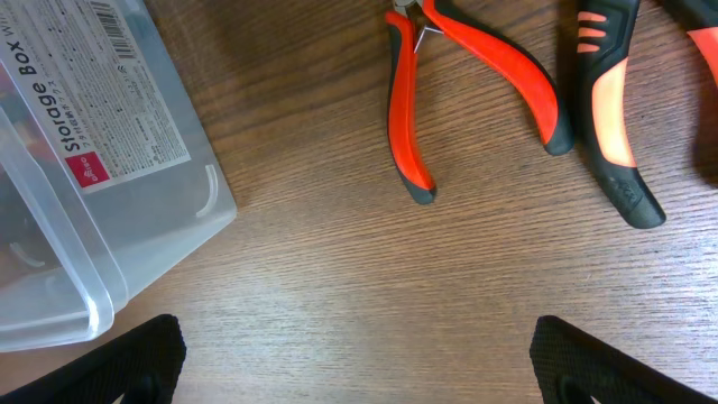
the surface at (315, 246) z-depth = 22 cm.
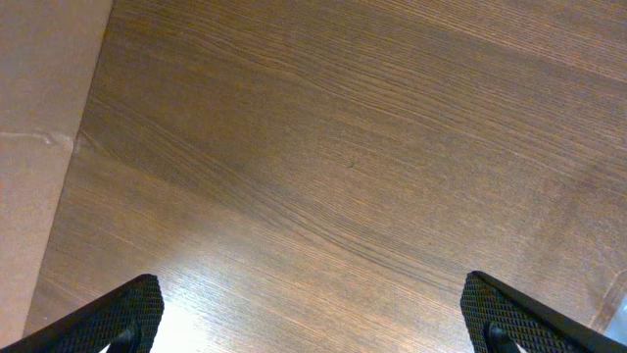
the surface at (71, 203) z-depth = 43 cm.
